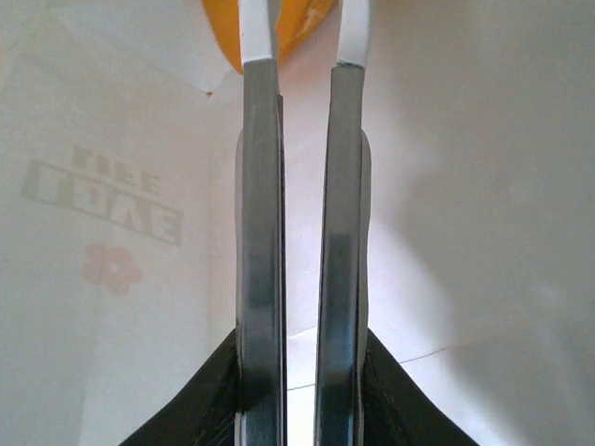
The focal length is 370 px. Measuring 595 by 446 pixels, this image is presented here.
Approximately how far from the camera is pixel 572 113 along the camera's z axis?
0.150 meters

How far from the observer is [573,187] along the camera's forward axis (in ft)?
0.487

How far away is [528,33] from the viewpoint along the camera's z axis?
0.525 feet

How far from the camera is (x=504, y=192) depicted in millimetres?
163

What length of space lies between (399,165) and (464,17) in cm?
7.6

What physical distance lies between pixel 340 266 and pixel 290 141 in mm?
166

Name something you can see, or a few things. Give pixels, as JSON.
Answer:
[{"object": "paper bag", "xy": [110, 281]}]

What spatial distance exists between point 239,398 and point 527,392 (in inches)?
5.51

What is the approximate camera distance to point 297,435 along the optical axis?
0.215 m

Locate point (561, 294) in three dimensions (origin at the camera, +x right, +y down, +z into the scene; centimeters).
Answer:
(10.8, 2.9, 14.9)

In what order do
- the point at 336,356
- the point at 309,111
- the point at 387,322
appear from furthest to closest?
the point at 309,111, the point at 387,322, the point at 336,356

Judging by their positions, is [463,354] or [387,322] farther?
[387,322]

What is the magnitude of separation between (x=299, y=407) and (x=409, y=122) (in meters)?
0.172

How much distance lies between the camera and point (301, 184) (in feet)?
0.738

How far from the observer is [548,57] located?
0.511 feet

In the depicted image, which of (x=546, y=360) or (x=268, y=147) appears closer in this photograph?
(x=268, y=147)

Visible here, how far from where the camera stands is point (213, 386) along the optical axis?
0.215 ft

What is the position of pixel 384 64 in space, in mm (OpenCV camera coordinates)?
(47, -86, 198)
